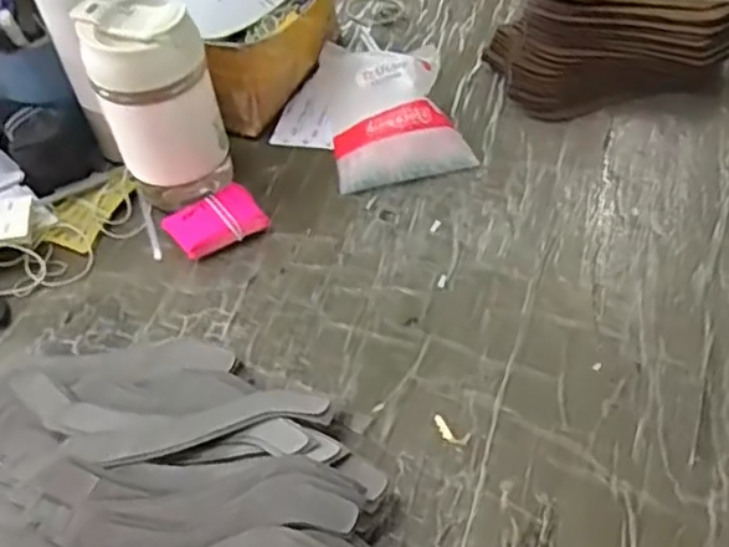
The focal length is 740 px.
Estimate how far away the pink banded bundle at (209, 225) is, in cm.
59.3
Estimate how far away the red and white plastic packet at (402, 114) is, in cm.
66.3
